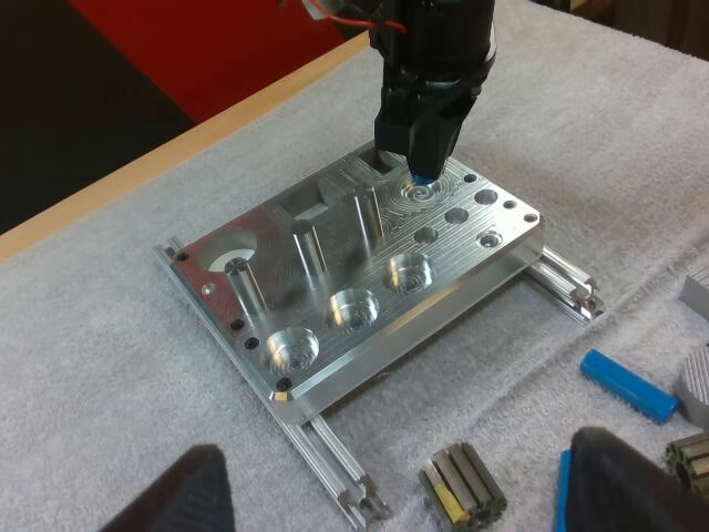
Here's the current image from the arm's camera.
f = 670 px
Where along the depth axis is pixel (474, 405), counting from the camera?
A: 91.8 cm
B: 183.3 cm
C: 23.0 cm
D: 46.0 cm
D
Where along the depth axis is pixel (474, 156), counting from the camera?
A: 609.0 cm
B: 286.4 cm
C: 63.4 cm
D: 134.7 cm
C
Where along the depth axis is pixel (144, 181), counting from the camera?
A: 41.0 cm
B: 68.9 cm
B
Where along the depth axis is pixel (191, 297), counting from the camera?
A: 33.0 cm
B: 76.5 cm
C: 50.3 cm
C
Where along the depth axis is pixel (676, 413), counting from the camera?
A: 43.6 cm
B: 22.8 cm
A
